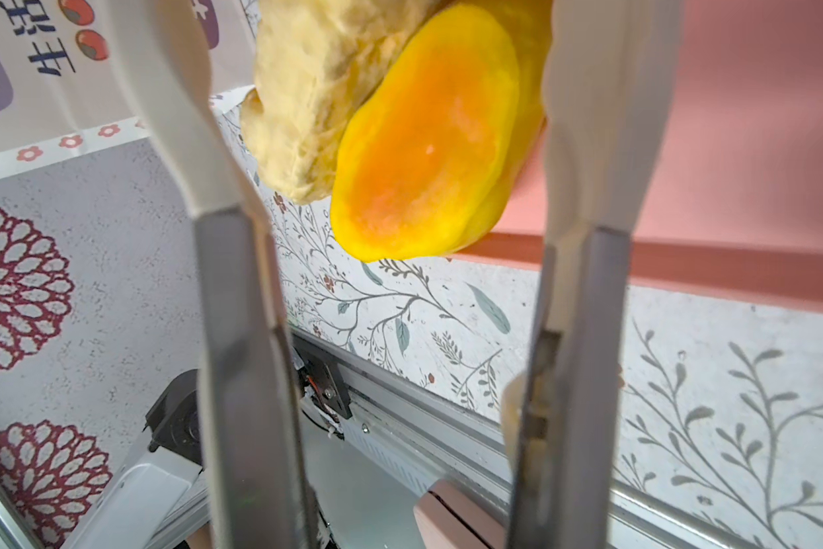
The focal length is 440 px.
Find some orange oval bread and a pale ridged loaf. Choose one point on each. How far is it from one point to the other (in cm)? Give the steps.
Orange oval bread: at (428, 143), depth ~ 14.1 cm
Pale ridged loaf: at (333, 52), depth ~ 13.3 cm
Gap across the image ~ 3.7 cm
Depth gap = 14.1 - 13.3 = 0.8 cm
Straight-line distance = sqrt(gap across the image**2 + depth gap**2) = sqrt(3.7**2 + 0.8**2) = 3.8 cm
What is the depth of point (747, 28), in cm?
10.0
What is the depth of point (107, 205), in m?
0.65
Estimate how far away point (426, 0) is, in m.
0.14
